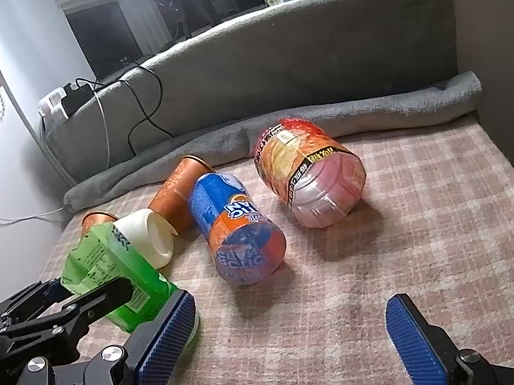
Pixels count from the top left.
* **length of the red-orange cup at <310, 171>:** 11 cm
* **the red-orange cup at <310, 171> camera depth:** 24 cm
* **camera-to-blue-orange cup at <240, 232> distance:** 23 cm
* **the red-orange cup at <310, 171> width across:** 7 cm
